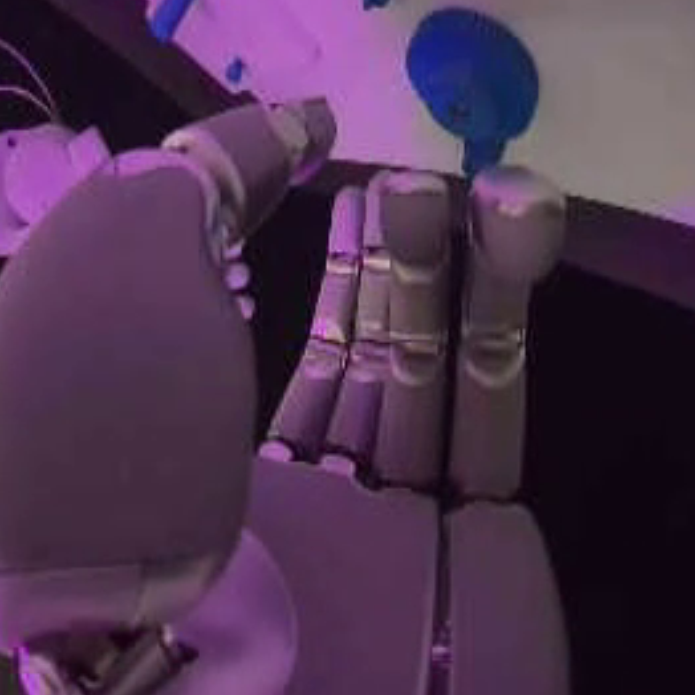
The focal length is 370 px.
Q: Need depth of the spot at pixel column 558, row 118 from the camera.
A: 13.2 centimetres
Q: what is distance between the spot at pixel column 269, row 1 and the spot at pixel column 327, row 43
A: 3.9 centimetres
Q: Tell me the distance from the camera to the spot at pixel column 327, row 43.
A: 17.2 centimetres
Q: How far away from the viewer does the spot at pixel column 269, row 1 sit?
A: 15.0 centimetres
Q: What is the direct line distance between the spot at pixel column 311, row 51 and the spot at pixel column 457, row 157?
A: 10.5 centimetres
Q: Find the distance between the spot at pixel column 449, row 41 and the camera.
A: 11.7 centimetres
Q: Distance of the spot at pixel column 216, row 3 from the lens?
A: 16.9 centimetres
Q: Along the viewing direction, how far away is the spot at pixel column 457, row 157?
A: 21.4 centimetres
